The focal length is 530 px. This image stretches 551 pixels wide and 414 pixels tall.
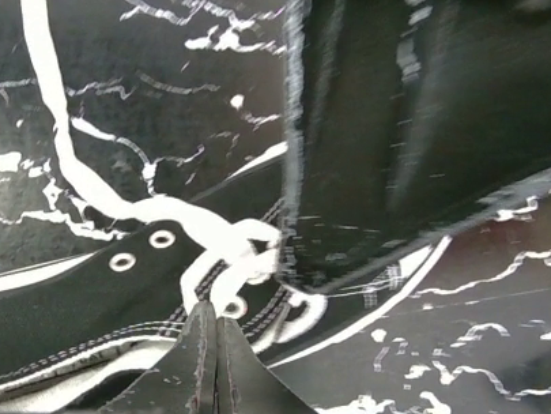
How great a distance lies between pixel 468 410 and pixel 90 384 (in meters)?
0.218

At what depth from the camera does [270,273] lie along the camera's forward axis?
0.577ft

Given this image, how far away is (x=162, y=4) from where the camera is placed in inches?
10.05

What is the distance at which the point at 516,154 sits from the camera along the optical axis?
100 millimetres

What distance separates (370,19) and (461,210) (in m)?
0.039

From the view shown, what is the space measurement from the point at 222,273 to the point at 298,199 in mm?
59

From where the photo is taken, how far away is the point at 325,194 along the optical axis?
0.119 metres

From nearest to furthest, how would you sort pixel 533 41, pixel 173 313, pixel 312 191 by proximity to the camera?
pixel 533 41
pixel 312 191
pixel 173 313

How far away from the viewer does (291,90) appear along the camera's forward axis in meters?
0.110

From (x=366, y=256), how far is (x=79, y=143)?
0.495 ft

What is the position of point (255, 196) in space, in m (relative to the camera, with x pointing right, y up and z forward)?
(-0.009, 0.004, 0.215)

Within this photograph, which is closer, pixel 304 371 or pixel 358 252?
pixel 358 252

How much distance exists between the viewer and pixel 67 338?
0.158 m

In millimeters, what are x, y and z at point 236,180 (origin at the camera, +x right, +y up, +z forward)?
(-17, 11, 222)

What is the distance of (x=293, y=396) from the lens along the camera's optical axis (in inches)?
3.43

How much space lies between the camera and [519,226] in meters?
0.334

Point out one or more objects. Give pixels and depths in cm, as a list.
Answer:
- shoe [53, 308]: 16.4 cm

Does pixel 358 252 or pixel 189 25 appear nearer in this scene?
pixel 358 252
